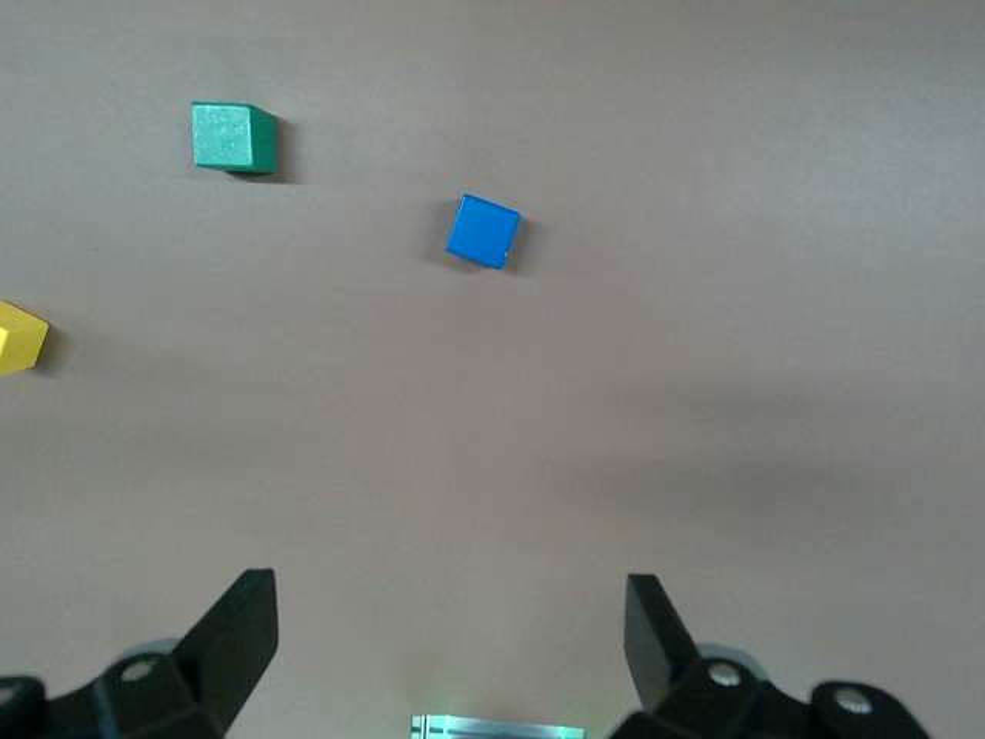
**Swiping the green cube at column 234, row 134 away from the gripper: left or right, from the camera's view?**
left

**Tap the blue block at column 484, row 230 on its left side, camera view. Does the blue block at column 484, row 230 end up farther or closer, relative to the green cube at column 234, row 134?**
farther

